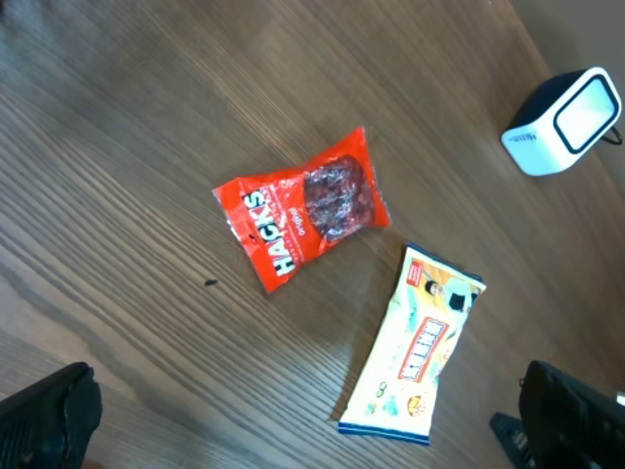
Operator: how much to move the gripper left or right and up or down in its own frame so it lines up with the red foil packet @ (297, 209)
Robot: Go 1.3 cm to the left and 8.5 cm down.
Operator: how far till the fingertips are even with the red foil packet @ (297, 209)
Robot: Something like 30.8 cm.
